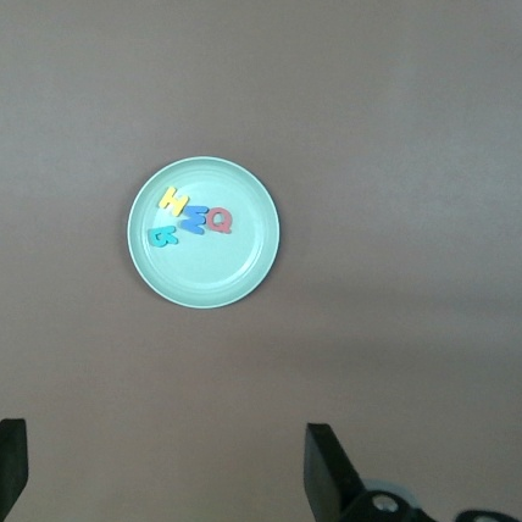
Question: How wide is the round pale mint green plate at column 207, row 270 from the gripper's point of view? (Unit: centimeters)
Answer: 20.0 centimeters wide.

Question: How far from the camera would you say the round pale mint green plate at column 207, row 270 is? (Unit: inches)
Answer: About 25.5 inches from the camera.

